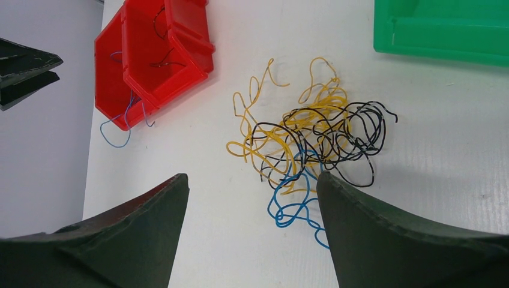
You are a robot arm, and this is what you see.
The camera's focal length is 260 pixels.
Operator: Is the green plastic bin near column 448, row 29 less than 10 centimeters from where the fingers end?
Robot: No
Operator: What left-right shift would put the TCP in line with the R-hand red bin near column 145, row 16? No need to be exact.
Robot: Left 18 centimeters
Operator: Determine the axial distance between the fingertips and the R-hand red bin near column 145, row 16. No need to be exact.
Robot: 37 centimeters
